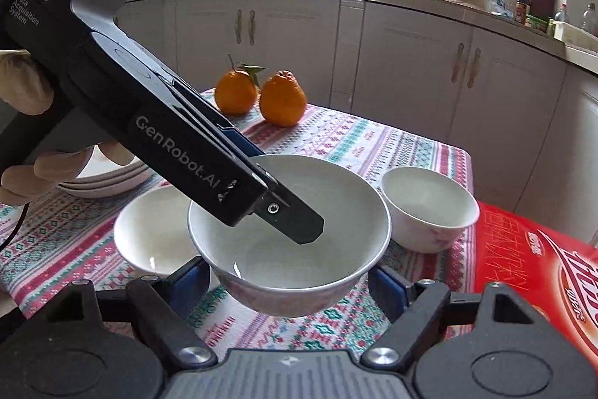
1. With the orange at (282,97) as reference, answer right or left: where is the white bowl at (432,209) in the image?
Right.
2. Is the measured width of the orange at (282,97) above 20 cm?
No.
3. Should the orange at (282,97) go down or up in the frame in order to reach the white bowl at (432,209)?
Down.
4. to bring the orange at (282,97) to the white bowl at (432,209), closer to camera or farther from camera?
Closer.
